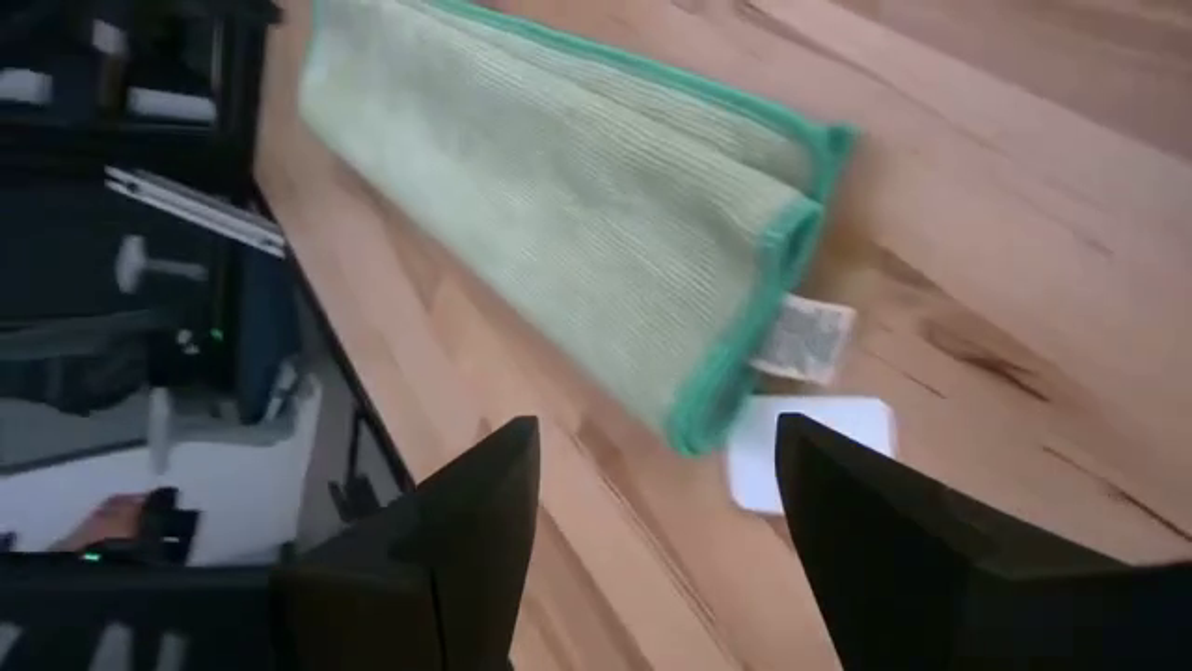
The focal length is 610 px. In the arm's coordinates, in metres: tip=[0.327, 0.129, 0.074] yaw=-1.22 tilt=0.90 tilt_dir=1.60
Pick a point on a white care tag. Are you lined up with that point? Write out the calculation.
White care tag: pixel (803, 343)
Where the gripper would land, going straight down: (879, 386)
Error right in the picture ~ -0.022 m
Error up in the picture ~ 0.009 m
Picture right, in the arm's axes = (cos(yaw), sin(yaw)) = (cos(-1.22), sin(-1.22)) = (0.344, -0.939)
Picture up, in the arm's axes = (-sin(yaw), cos(yaw)) = (0.939, 0.344)
Move = error right * picture right + error up * picture up = -0.022 * (0.344, -0.939) + 0.009 * (0.939, 0.344) = (0.001, 0.024) m
Target = tip + move = (0.327, 0.129) + (0.001, 0.024) = (0.328, 0.153) m
Length of the move = sqrt(0.001**2 + 0.024**2) = 0.024 m
Lined up (within 0.02 m)? 0.024 >= 0.02, so no
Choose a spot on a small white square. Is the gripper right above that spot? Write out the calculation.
Small white square: pixel (755, 459)
Where the gripper would land, going straight down: (879, 386)
Error right in the picture ~ -0.037 m
Error up in the picture ~ -0.029 m
Picture right, in the arm's axes = (cos(yaw), sin(yaw)) = (cos(-1.22), sin(-1.22)) = (0.344, -0.939)
Picture up, in the arm's axes = (-sin(yaw), cos(yaw)) = (0.939, 0.344)
Move = error right * picture right + error up * picture up = -0.037 * (0.344, -0.939) + (-0.029) * (0.939, 0.344) = (-0.040, 0.025) m
Target = tip + move = (0.327, 0.129) + (-0.040, 0.025) = (0.287, 0.154) m
Length of the move = sqrt((-0.040)**2 + 0.025**2) = 0.047 m
Lined up (within 0.02 m)? 0.047 >= 0.02, so no
